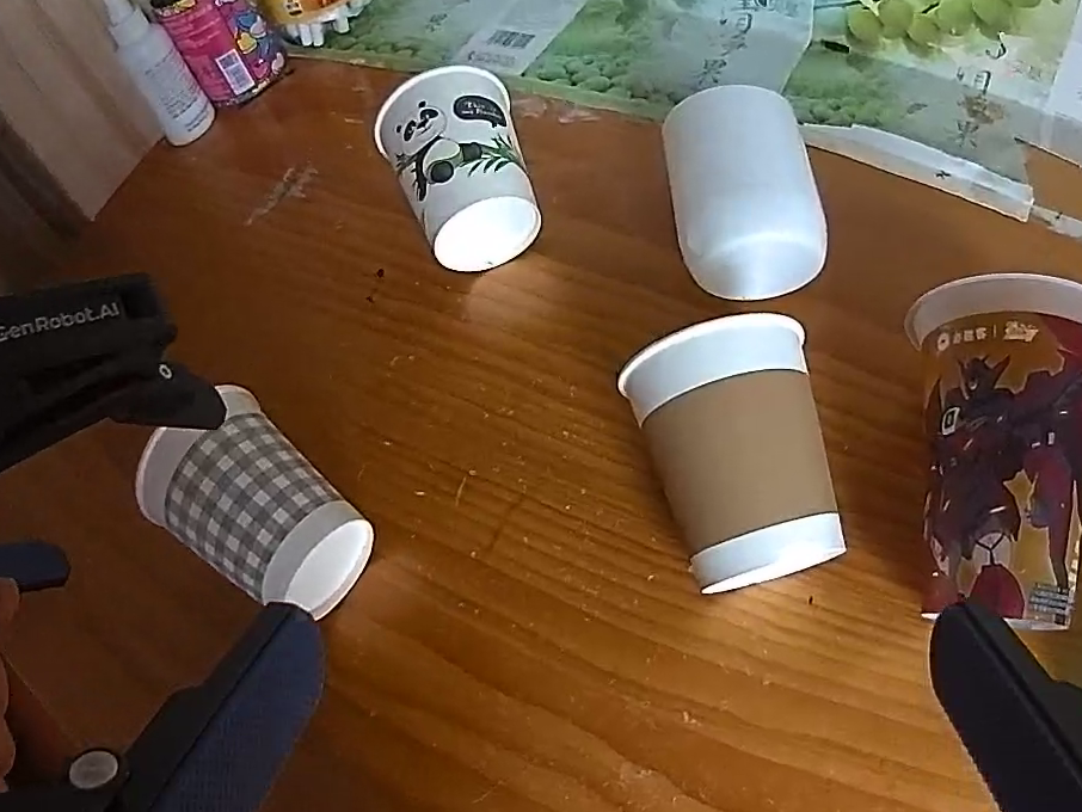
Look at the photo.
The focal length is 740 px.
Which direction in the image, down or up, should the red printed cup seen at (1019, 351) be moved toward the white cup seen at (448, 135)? up
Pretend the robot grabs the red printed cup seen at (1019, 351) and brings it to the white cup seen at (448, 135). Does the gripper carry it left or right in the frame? left
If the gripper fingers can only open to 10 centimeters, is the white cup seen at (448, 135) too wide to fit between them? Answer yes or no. No
